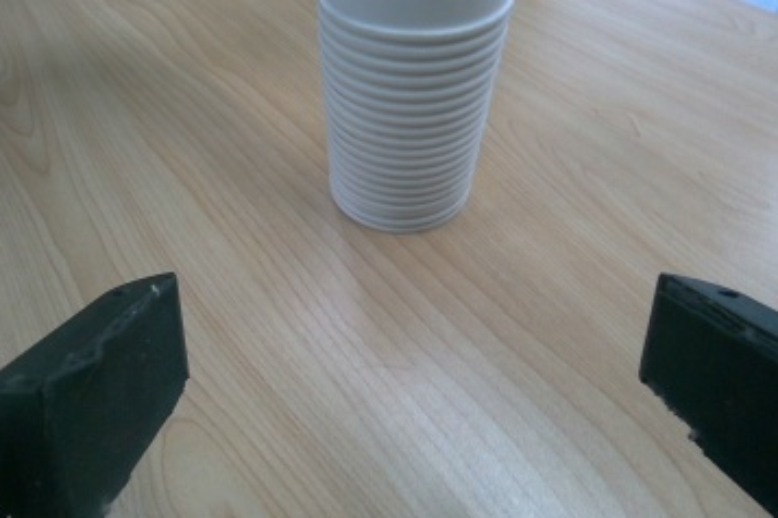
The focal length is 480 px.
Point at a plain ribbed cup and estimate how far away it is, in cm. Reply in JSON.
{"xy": [410, 48], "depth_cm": 15.7}
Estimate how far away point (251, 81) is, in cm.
31.0
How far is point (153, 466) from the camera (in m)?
0.166
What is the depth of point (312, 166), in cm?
25.9
